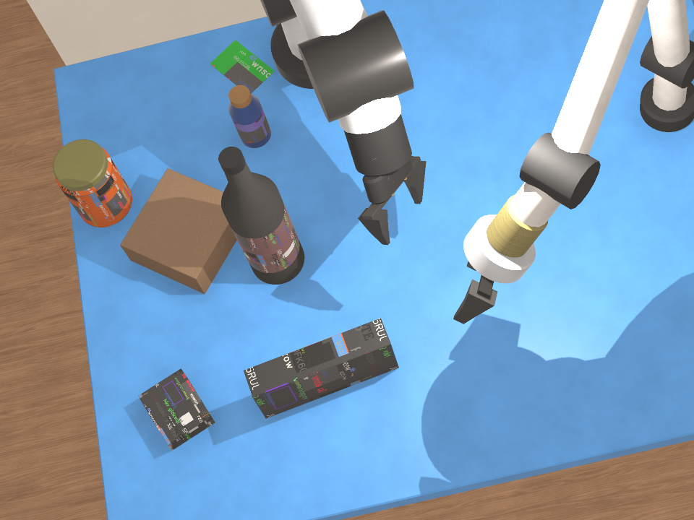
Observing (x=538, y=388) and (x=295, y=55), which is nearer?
(x=538, y=388)

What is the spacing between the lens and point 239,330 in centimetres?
200.9

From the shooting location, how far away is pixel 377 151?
175.2 centimetres

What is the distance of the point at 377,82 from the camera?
1.69m

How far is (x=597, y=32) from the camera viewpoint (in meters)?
1.57

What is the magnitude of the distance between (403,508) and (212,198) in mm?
969

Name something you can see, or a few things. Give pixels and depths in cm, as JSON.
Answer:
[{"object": "card", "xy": [242, 66], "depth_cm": 218.5}]

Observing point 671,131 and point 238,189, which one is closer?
point 238,189

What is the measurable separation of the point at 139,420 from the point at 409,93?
0.61 metres

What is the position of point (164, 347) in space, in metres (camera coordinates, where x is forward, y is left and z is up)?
(2.016, 0.250, -0.119)

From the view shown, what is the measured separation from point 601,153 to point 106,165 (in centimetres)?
68.3

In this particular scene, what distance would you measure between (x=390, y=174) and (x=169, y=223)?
38.8 centimetres

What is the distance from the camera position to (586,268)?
1972 mm

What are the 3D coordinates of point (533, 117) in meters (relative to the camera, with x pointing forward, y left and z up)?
(2.078, -0.264, 0.202)

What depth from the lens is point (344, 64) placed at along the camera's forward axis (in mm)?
1679

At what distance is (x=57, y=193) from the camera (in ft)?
10.42

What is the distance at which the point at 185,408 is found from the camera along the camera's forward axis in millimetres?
1946

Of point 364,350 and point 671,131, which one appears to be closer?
point 364,350
